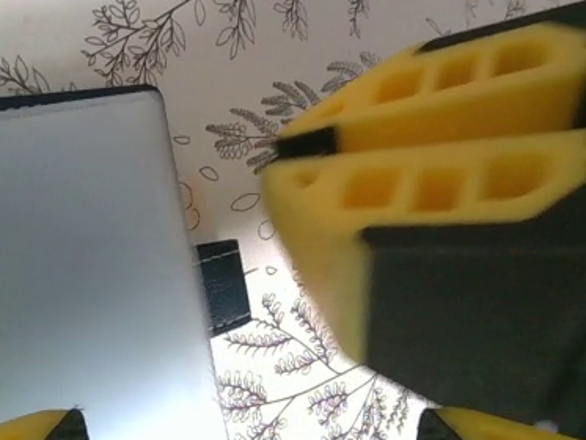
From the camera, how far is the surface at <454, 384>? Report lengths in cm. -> 11.4cm
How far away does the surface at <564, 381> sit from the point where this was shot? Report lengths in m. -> 0.106m
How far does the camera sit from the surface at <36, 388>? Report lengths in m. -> 0.115m
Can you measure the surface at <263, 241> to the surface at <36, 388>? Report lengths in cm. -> 7.8cm
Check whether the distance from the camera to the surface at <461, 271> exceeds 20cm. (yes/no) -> no
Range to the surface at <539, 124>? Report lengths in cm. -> 11.5cm
